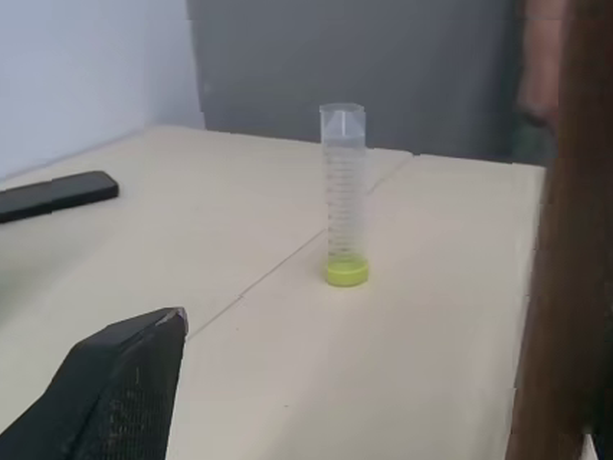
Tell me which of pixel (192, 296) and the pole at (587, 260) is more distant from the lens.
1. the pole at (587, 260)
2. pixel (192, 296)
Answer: 2
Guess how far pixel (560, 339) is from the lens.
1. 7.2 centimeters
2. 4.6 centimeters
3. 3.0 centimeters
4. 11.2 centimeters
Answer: 1
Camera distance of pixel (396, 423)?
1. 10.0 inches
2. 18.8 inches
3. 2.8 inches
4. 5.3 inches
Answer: 1
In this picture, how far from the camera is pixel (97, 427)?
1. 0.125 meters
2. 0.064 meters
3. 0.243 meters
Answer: 2
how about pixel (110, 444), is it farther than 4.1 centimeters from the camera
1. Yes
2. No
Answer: 1
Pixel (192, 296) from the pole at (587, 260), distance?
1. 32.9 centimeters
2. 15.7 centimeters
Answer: 1
